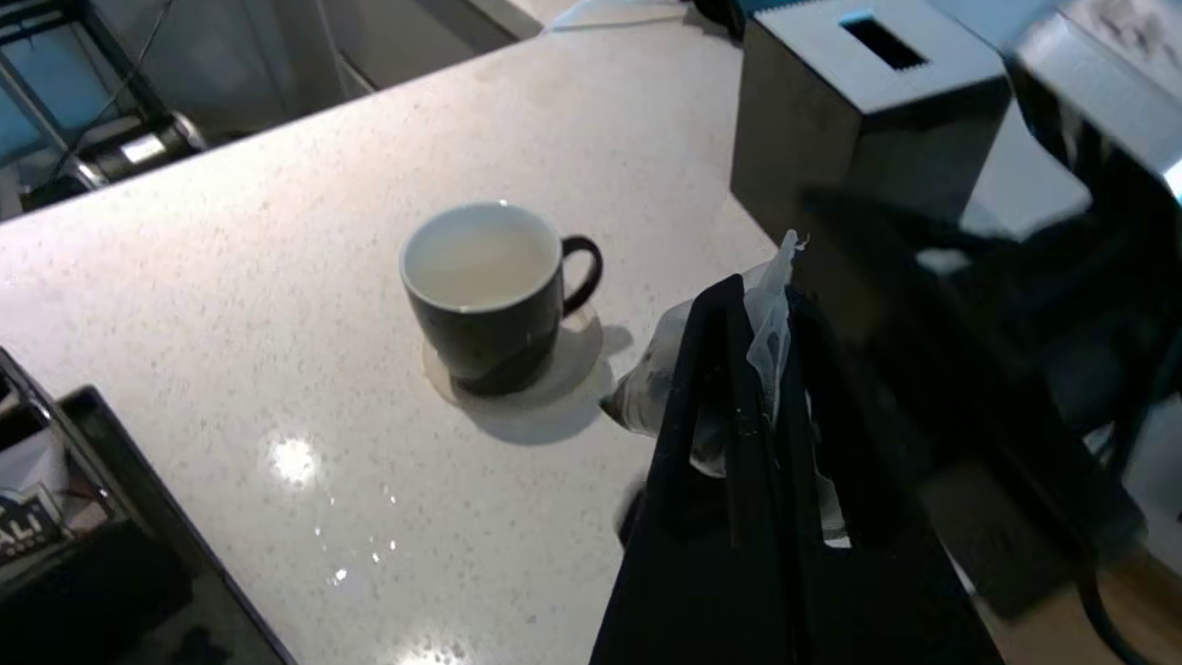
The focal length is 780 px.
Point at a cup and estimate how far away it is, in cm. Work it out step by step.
Pixel: (481, 257)
Edge pixels: (411, 236), (556, 334)
Apparent span = √((556 - 411)² + (334 - 236)²) = 175 px
Actual span ≈ 9.8 cm
Distance from the camera = focal length · actual span / apparent span = 780 · 9.8 / 175 = 43.7 cm
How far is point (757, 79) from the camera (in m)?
0.52
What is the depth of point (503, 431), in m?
0.48
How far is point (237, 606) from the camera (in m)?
0.39
